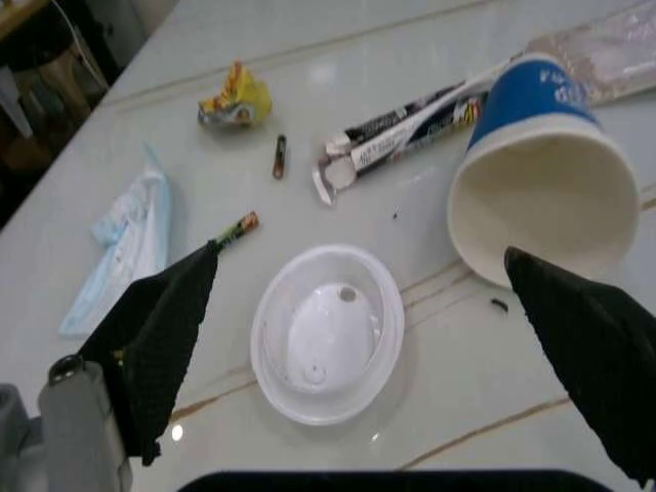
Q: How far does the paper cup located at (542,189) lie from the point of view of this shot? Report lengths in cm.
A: 18.7 cm
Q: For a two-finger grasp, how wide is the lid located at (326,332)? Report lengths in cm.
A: 9.1 cm
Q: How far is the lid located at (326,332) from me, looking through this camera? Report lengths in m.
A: 0.214 m
